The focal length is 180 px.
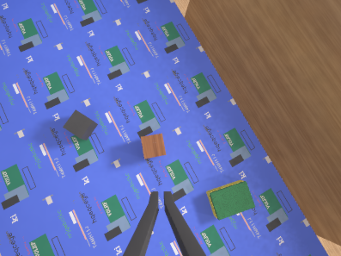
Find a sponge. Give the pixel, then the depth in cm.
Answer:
(230, 199), 41.8 cm

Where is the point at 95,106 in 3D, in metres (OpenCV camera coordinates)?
(-0.183, -0.052, 0.425)

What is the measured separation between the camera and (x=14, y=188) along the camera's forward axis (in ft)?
1.221

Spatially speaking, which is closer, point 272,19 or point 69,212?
point 69,212

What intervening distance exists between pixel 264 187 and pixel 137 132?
12.94 inches

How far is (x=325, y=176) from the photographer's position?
711 millimetres

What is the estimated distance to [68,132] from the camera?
16.02 inches

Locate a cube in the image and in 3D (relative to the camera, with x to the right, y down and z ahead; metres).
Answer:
(80,125), at (-0.191, -0.005, 0.371)

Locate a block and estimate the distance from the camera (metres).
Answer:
(153, 146), 0.388 metres

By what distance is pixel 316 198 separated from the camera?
31.76 inches

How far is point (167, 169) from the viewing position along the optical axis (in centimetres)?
43.1

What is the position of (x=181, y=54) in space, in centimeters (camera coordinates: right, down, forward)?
(2.7, -19.3, 48.1)

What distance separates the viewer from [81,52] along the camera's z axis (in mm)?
439

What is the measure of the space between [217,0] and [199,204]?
2.471ft

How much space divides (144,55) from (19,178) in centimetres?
40.6

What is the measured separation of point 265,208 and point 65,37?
2.096 ft

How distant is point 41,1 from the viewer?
0.442 metres

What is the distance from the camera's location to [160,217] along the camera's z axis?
413mm
